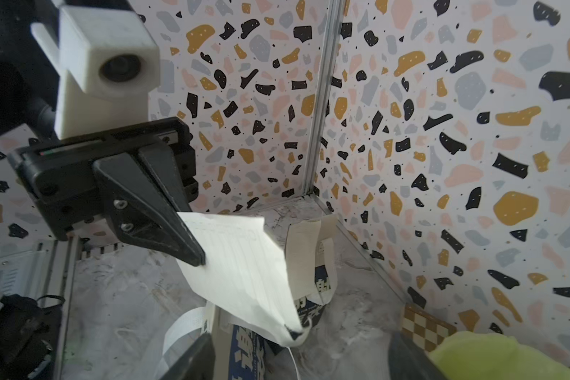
Moving forward 2.3 inches along where it's aimed, does the hand stay short of the lined white receipt scrap at pixel (242,279)? Return a boolean. -> False
left or right of the jaws: the lined white receipt scrap at pixel (242,279) -> left
